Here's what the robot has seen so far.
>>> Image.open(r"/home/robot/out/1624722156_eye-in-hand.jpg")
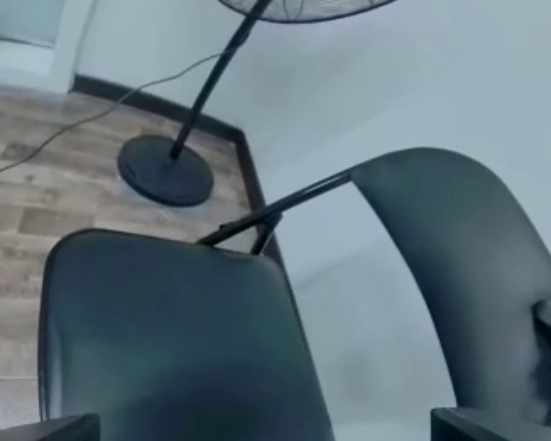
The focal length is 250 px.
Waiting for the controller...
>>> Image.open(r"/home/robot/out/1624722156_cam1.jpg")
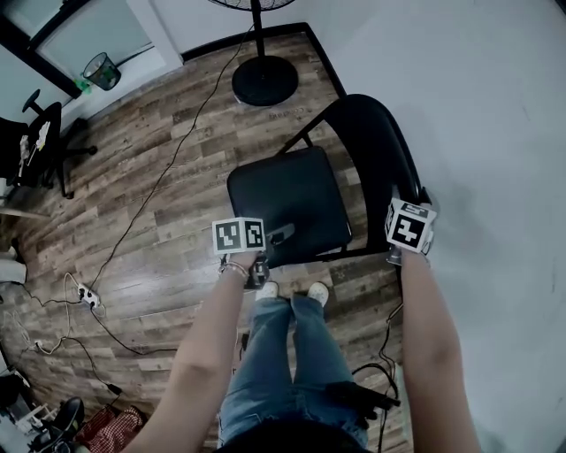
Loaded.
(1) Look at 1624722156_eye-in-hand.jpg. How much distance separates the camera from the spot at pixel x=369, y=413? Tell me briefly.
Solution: Roughly 561 millimeters.
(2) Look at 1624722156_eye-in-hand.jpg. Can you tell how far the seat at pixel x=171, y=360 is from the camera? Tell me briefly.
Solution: 255 millimeters from the camera.
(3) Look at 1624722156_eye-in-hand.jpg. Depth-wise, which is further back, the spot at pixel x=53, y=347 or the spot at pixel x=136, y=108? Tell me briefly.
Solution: The spot at pixel x=136, y=108, it's more distant.
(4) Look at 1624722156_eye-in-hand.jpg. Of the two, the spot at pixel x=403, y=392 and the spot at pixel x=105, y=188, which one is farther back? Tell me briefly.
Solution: Looks like the spot at pixel x=105, y=188.
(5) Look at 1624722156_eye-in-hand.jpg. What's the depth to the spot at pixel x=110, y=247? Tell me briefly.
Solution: The camera is 302 millimeters from the spot at pixel x=110, y=247.
